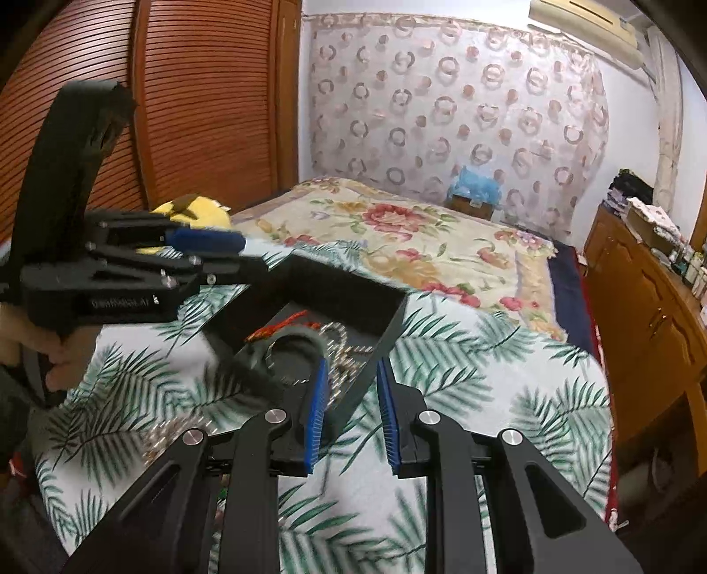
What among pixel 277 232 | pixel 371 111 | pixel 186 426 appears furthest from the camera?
pixel 371 111

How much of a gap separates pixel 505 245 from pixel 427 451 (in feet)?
3.929

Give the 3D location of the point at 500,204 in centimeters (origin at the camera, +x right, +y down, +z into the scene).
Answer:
(109.2, -68.6, 170.7)

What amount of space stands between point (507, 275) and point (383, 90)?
165.7 centimetres

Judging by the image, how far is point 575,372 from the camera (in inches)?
8.64

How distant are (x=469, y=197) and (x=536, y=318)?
1.263 m

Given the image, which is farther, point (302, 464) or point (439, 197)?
point (439, 197)

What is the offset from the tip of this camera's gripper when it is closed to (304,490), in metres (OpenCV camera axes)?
(-0.034, 0.098, 0.025)

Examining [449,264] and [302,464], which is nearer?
[302,464]

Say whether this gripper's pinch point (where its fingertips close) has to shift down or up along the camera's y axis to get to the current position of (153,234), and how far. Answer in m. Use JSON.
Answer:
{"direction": "up", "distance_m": 0.079}

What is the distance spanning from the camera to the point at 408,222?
44.77 inches

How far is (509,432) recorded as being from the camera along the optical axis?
65 millimetres

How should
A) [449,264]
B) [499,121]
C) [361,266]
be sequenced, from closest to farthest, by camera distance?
[361,266] → [449,264] → [499,121]

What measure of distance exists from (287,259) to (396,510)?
242 mm

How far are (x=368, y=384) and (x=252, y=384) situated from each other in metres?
0.092

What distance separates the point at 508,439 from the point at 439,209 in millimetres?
1356

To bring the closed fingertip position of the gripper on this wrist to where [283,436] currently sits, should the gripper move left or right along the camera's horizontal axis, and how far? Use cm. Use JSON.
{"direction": "left", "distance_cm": 2.1}

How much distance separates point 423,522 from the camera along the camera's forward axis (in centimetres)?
13.5

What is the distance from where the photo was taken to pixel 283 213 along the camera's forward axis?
42.25 inches

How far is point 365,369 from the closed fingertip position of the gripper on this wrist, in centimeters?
5.1

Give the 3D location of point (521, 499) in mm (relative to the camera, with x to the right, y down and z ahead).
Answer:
(41, 48, 42)

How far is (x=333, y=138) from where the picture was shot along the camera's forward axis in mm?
1987

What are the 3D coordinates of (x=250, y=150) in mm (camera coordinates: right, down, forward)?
(-479, -690, 1084)

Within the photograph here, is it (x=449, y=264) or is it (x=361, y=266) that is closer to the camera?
(x=361, y=266)

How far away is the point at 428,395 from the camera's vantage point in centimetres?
21.5

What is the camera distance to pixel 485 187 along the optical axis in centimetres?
166.0

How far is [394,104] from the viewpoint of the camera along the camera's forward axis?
1.628m
